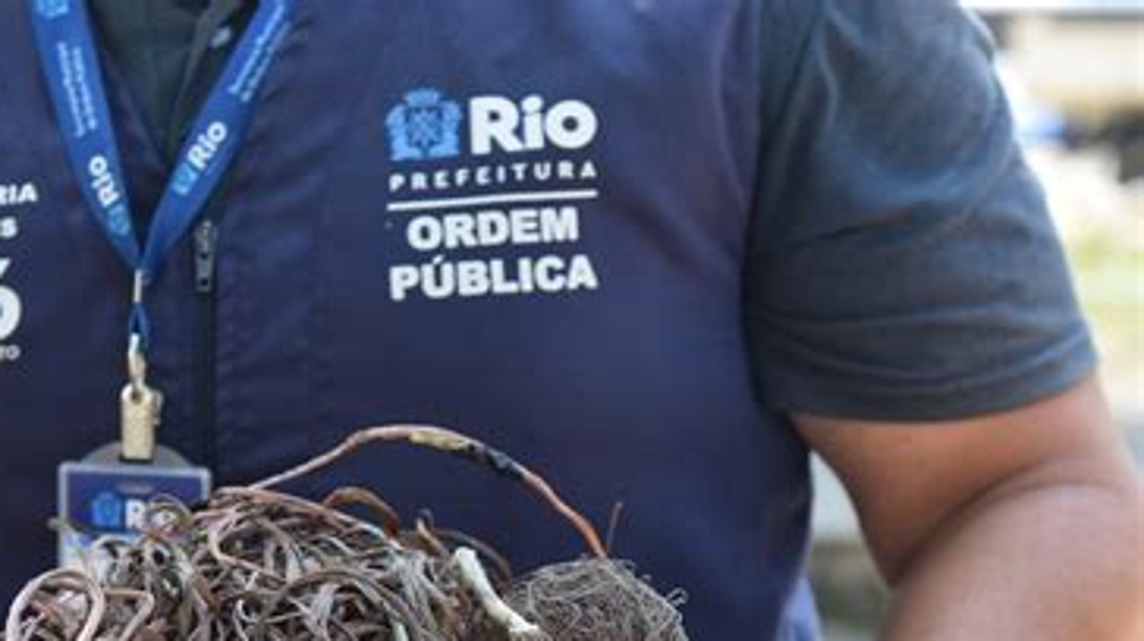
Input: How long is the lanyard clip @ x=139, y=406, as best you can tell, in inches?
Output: Approx. 2.8 in
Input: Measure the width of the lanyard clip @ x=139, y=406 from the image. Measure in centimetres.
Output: Approx. 1.5 cm
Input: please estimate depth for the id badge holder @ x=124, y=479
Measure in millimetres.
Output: Approx. 1541 mm
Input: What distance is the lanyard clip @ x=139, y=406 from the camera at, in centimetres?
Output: Approx. 153.2 cm
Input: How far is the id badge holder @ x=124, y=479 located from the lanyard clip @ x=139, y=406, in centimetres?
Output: Approx. 3.0 cm
